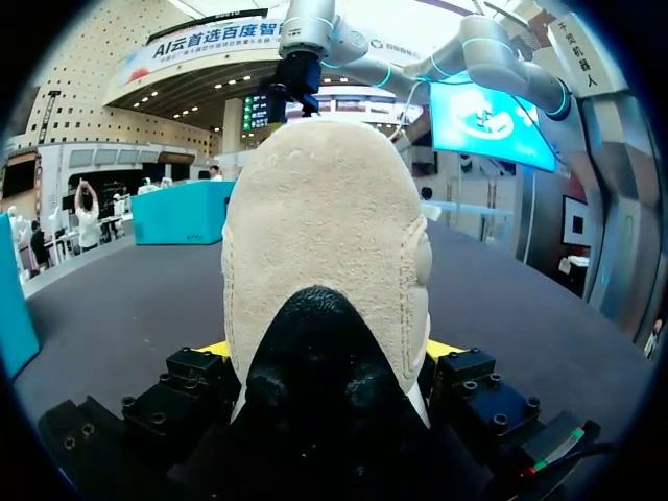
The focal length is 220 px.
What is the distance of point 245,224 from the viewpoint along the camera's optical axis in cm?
6.1

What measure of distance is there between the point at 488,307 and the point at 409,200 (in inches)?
7.85

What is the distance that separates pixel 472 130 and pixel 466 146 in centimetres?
14.0

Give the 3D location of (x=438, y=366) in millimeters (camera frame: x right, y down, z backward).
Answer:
(42, 44, -73)

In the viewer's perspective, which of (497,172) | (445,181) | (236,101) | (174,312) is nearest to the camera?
(174,312)

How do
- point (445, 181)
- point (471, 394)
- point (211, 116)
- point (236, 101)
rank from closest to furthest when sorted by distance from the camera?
1. point (471, 394)
2. point (445, 181)
3. point (236, 101)
4. point (211, 116)

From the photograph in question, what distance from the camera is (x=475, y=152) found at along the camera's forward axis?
114.2cm

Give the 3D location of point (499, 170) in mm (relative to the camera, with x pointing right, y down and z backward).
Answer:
(2645, -1346, -2556)

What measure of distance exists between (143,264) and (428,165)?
6.096 meters

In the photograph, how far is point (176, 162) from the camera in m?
5.439

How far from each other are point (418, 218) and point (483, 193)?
4.178 m

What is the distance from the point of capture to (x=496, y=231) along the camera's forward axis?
229.4 centimetres

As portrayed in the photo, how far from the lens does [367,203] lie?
0.059 meters

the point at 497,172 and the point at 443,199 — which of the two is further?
the point at 443,199

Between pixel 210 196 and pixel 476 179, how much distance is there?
4.307m

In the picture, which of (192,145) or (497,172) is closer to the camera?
(497,172)

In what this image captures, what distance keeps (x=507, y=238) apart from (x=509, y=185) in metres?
1.125

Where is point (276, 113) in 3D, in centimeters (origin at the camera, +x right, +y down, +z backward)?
(-8.8, -22.4, -28.7)

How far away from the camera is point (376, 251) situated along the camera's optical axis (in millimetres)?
58

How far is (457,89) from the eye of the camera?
1.048 meters

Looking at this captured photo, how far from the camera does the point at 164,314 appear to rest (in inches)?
6.49

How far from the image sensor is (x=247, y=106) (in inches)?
213.76

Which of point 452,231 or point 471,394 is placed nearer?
point 471,394
